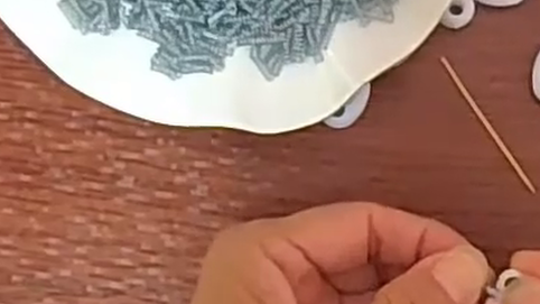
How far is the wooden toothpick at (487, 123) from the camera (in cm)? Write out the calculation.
Endpoints: (440, 57), (534, 194)
Actual span ≈ 6.0 cm
Apparent span = √((534 - 440)² + (194 - 57)²) = 166 px
Focal length ≈ 830 px
Depth = focal length · actual span / apparent span = 830 · 6.0 / 166 = 30.0 cm
